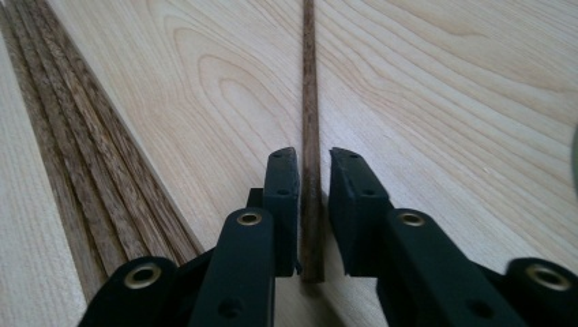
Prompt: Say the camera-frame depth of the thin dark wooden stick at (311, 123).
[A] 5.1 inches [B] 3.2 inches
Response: A

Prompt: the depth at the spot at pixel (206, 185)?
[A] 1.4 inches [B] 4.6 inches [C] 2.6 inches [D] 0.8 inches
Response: B

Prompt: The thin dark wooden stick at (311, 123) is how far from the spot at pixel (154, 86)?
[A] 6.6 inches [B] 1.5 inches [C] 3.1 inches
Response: C

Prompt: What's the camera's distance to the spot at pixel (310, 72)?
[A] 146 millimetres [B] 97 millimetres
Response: A

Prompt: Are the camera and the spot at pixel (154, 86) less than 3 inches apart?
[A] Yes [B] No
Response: B

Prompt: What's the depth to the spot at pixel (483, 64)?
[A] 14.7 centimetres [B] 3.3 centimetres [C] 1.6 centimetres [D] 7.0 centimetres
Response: A

